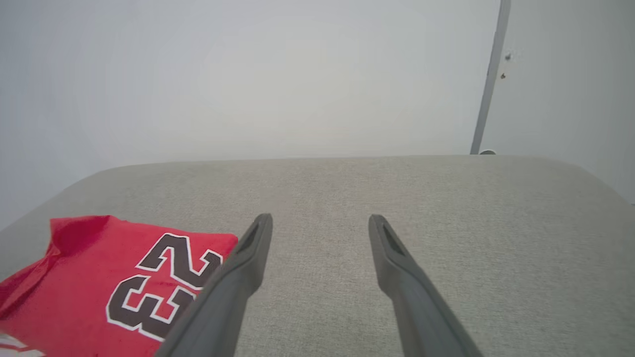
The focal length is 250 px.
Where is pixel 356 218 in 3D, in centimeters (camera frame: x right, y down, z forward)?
(4.9, 5.0, 30.2)

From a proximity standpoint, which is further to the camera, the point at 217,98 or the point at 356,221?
the point at 217,98

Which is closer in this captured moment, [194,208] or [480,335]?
[480,335]

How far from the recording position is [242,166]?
48.6cm

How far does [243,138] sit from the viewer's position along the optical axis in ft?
2.270

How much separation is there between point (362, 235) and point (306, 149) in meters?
0.435

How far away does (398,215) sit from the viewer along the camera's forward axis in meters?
0.300

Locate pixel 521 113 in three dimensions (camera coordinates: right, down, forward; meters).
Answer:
(0.477, -0.152, 0.555)

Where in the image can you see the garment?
[119, 282]

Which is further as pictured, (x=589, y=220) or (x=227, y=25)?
(x=227, y=25)

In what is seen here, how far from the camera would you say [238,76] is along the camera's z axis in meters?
0.597

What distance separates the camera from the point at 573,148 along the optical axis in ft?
1.905

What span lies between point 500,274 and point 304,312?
183 millimetres

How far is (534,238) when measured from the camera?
0.814 ft

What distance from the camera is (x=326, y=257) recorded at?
0.262 meters

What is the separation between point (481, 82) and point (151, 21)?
2.486 feet

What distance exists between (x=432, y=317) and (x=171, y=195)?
0.470 metres

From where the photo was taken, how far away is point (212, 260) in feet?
0.803
